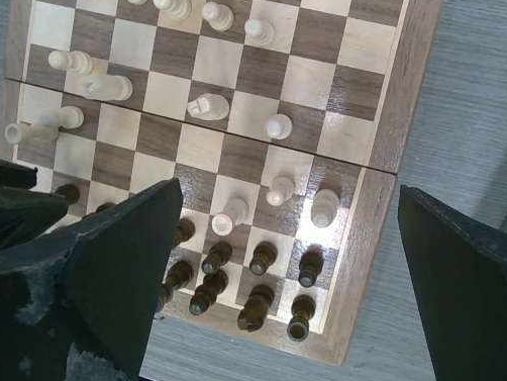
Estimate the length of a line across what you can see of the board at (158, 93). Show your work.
True size ≈ 28.4 cm
Endpoints: (6, 54), (401, 155)
Size in the image = √((401 - 6)² + (155 - 54)²) = 408 px
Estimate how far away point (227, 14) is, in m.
0.24
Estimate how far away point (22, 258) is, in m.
0.08
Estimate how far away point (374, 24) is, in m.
0.24
